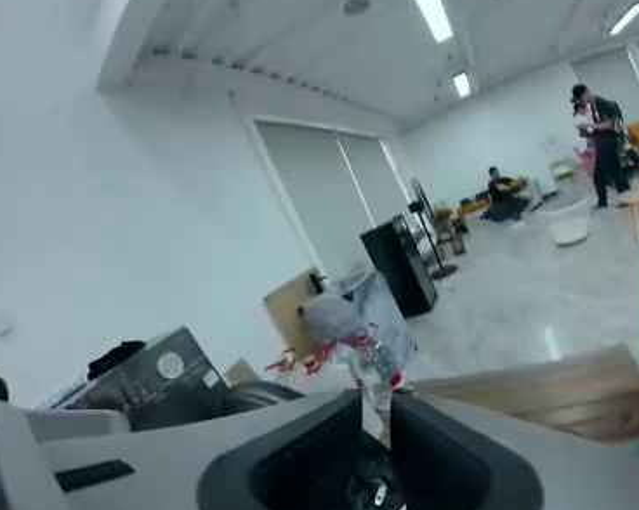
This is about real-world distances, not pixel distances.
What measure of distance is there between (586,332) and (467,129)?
4.77 meters

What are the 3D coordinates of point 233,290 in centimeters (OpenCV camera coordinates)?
(-55.7, 22.6, 170.7)

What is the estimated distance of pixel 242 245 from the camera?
6.119 feet

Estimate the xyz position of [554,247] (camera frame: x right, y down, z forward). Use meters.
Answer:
(2.669, -0.103, 2.268)

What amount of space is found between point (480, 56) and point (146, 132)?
4488mm

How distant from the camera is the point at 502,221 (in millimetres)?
4411

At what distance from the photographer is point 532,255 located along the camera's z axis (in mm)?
2429

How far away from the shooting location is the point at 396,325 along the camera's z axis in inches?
76.62

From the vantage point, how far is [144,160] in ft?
4.92

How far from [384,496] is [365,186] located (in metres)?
3.96

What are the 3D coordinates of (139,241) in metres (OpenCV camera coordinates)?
(-0.994, -0.072, 1.373)

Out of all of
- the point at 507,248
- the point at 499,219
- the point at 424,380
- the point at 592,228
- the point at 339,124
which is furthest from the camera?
the point at 499,219

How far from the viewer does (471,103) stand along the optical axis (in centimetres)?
426.2

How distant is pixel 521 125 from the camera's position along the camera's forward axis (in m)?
3.82

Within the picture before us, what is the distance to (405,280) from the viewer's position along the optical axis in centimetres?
261.4

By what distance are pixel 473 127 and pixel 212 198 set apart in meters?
5.05

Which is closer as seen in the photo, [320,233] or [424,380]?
[424,380]

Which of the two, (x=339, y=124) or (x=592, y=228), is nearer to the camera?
(x=592, y=228)

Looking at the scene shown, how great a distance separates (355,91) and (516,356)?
3.79 metres

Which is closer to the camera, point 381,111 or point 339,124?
point 339,124

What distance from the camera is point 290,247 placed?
219.1 centimetres

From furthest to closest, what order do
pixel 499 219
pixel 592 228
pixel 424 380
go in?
pixel 499 219 > pixel 592 228 > pixel 424 380

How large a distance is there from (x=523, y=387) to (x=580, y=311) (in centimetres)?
88.5
